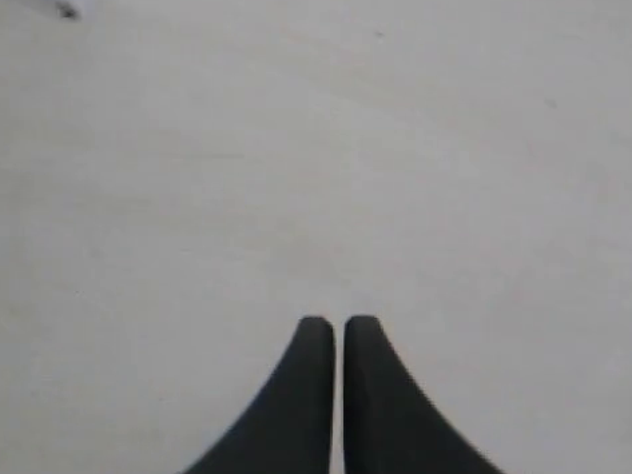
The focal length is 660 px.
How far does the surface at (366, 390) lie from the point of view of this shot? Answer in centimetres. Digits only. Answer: 9.1
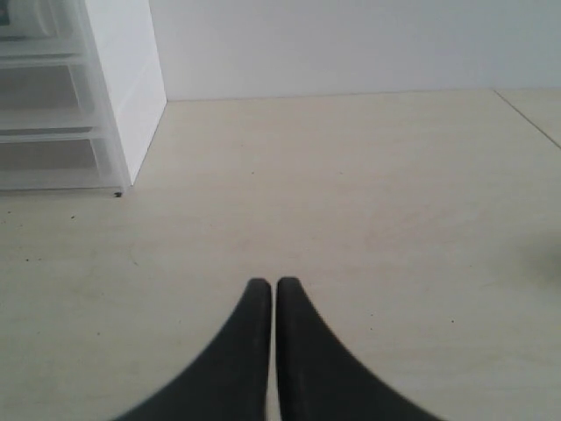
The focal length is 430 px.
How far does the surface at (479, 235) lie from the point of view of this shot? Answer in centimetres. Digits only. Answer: 40.1
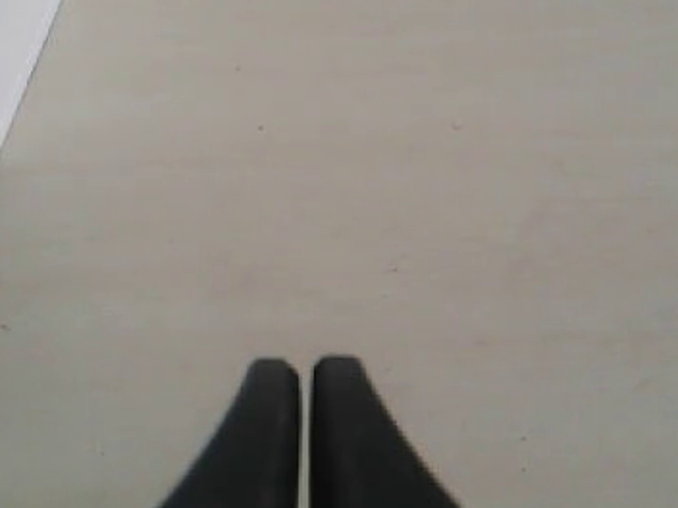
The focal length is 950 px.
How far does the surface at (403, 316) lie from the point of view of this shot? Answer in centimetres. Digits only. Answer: 38.4
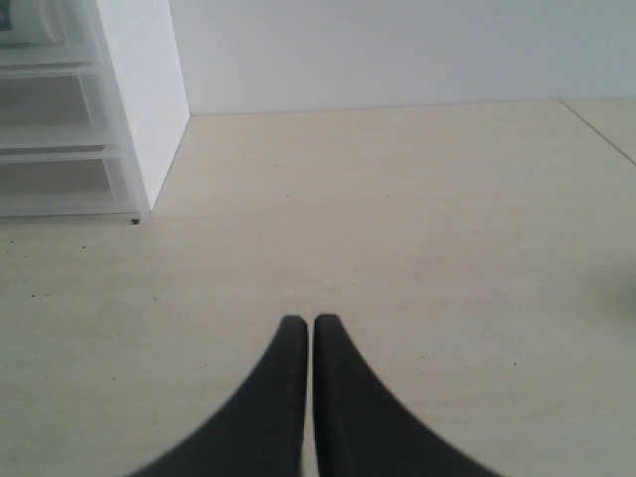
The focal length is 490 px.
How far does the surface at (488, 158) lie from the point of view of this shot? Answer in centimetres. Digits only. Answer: 54.9
